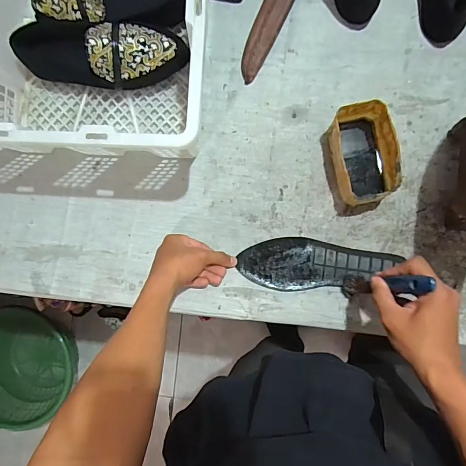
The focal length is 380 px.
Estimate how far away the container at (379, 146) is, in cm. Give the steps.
Edge pixels: (354, 103), (375, 203)
Actual span across the view ≈ 14.3 cm
Span in the image = √((375 - 354)² + (203 - 103)²) = 102 px
Depth = focal length × actual span / span in the image = 380 × 14.3 / 102 = 53.3 cm
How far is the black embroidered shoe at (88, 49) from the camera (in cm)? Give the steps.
Edge pixels: (12, 51), (190, 58)
Actual span across the view ≈ 25.5 cm
Span in the image = √((190 - 12)² + (58 - 51)²) = 178 px
Depth = focal length × actual span / span in the image = 380 × 25.5 / 178 = 54.4 cm
